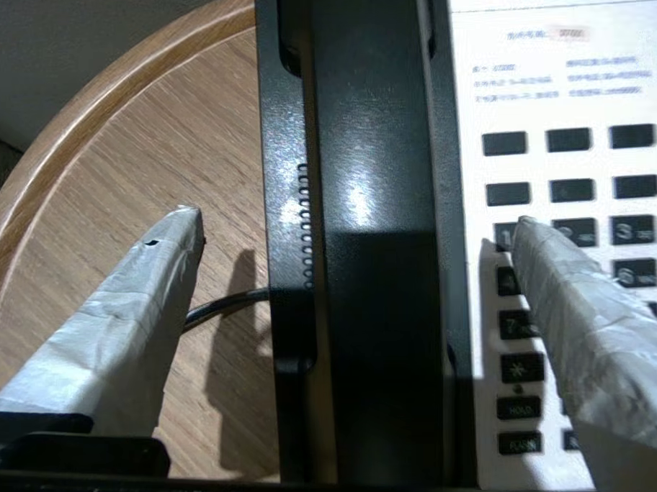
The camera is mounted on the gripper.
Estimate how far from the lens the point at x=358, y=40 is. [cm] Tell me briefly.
The point at x=358, y=40 has a depth from the camera of 12.2 cm.
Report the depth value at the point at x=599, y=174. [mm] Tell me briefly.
In this image, the depth of the point at x=599, y=174 is roughly 158 mm.
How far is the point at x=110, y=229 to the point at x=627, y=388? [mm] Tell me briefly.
Between the point at x=110, y=229 and the point at x=627, y=388, the distance is 200 mm.
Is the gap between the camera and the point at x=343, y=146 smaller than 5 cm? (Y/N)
N
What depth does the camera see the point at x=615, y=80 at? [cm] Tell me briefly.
Measured from the camera, the point at x=615, y=80 is 15.9 cm away.
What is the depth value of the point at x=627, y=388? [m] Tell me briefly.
In camera coordinates, the point at x=627, y=388 has a depth of 0.076 m.
